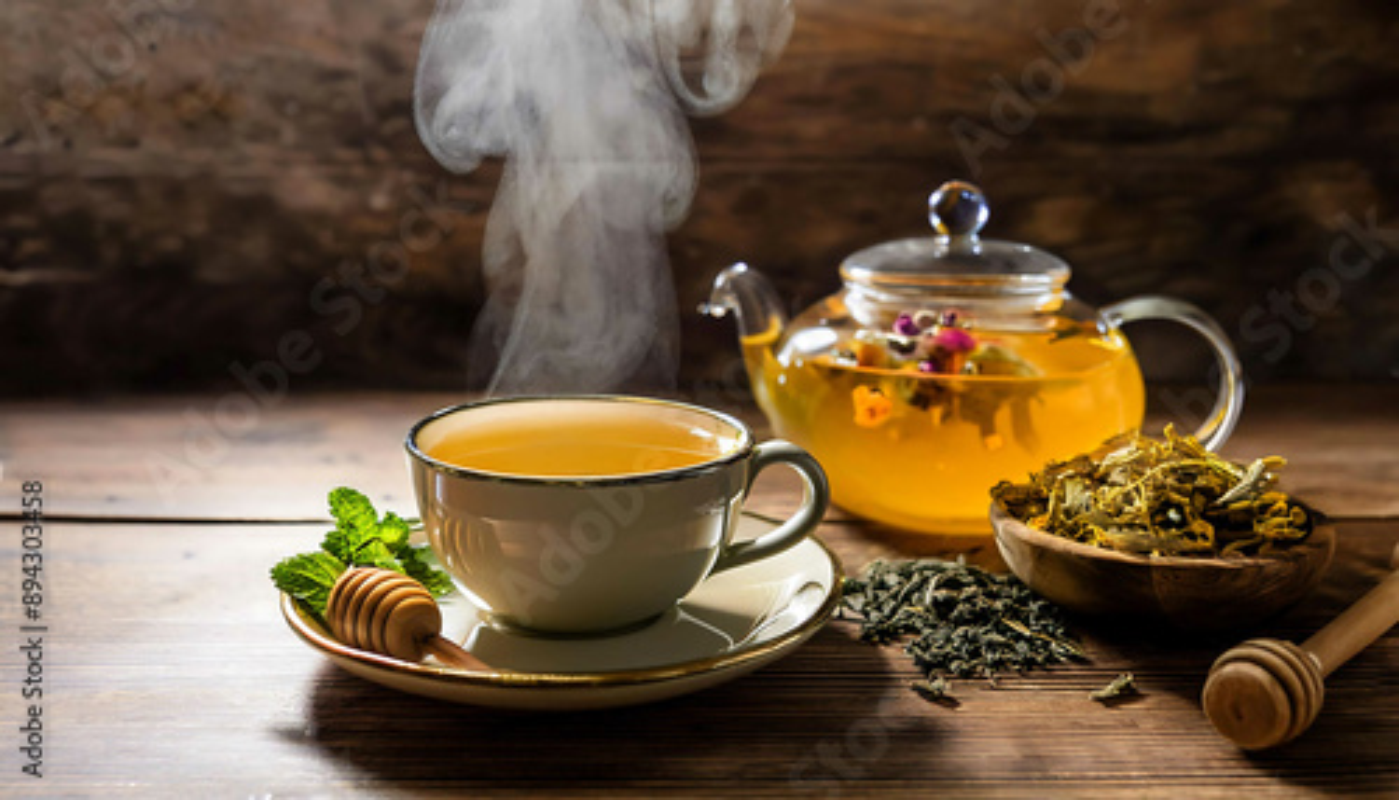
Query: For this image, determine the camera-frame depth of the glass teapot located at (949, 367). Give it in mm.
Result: 688 mm
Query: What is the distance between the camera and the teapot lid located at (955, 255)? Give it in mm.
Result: 720 mm
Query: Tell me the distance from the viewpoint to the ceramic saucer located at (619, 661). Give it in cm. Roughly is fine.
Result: 55 cm
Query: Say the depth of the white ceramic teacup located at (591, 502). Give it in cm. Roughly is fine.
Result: 54 cm
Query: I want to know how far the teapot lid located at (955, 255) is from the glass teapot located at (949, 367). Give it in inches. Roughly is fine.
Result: 2 in
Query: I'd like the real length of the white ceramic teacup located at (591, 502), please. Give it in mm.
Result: 116 mm
